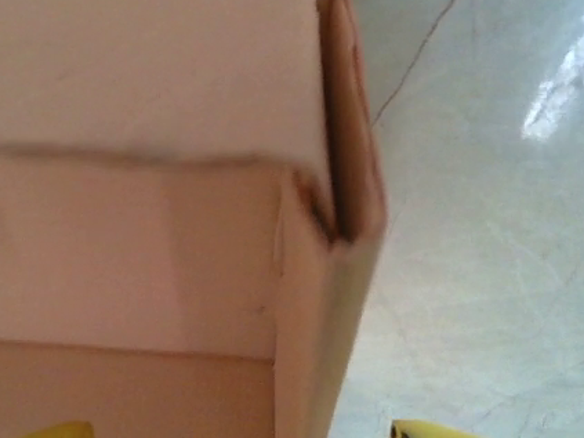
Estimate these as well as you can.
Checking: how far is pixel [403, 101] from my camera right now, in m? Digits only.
0.08

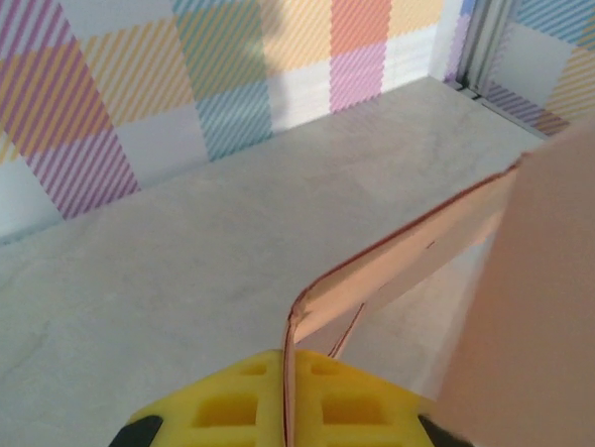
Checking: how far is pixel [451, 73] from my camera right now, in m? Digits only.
0.62

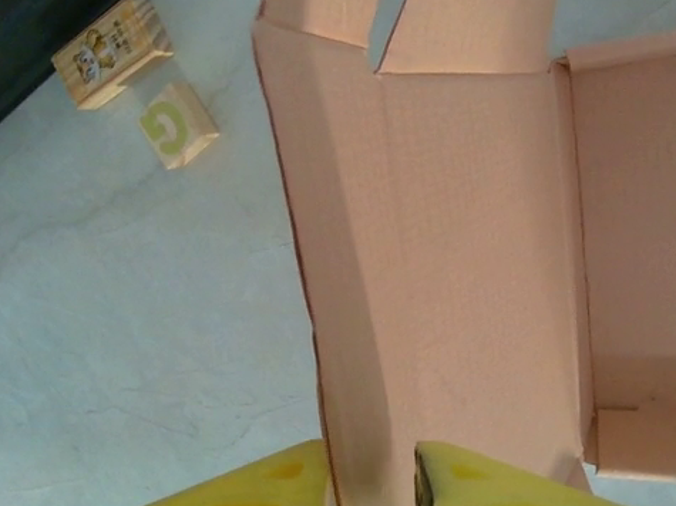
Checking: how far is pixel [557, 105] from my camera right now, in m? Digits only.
0.20

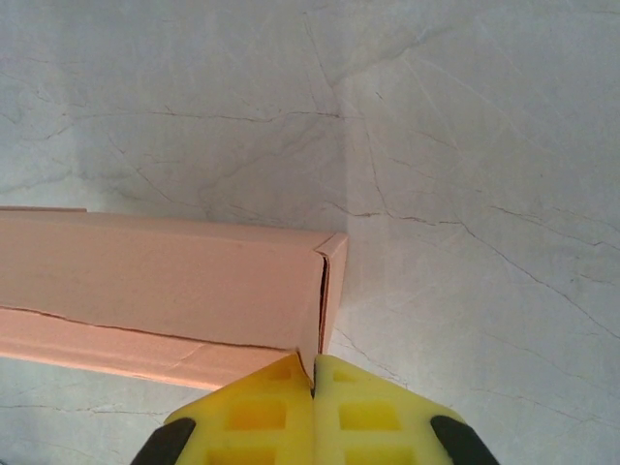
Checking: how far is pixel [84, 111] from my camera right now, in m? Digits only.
0.23

